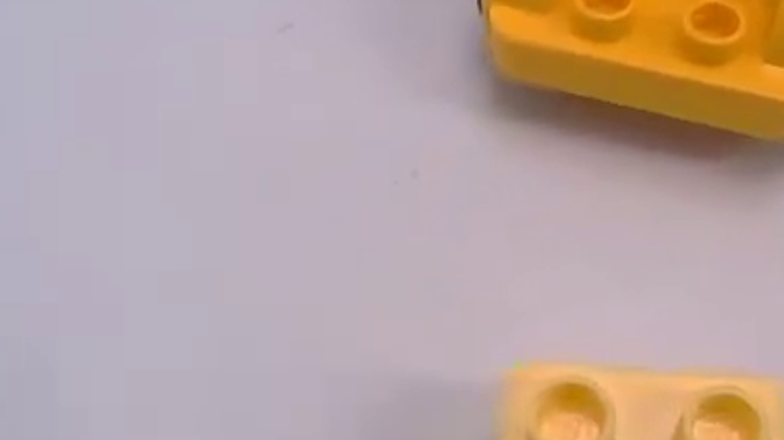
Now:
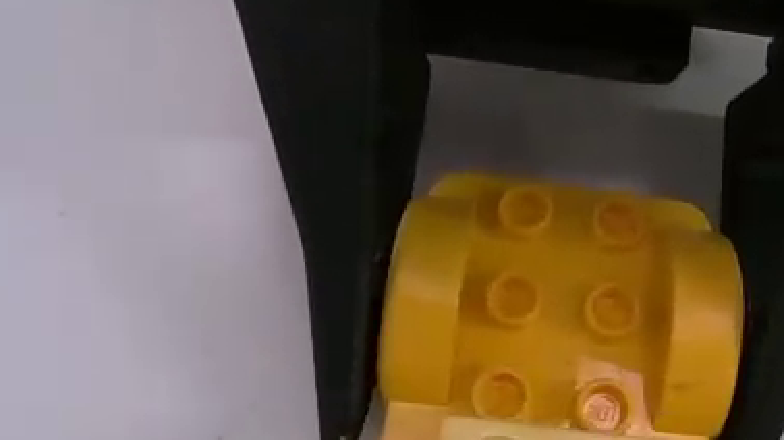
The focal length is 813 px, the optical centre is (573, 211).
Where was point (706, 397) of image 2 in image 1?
moved
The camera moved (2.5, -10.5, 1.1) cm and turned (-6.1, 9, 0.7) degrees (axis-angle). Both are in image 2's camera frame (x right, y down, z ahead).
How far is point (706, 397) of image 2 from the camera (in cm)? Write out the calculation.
In image 1: it moved, so can't triangulate
Depth ~ 11.5 cm
